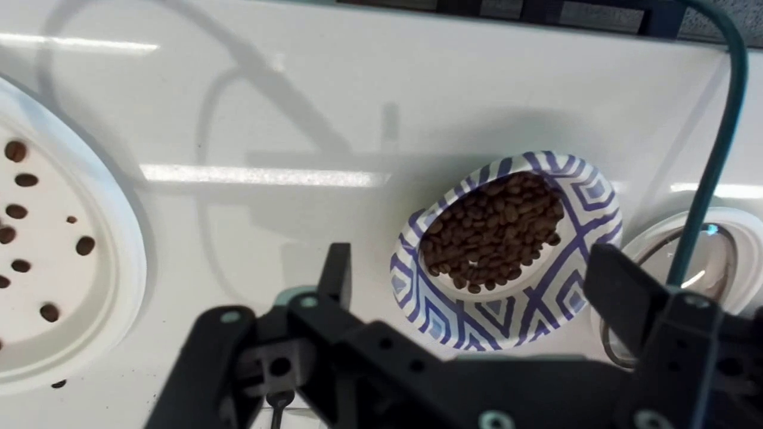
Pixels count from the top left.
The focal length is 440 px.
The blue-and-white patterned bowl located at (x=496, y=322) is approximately 14.9 centimetres in width.
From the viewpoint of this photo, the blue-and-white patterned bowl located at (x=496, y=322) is 31.7 centimetres away.
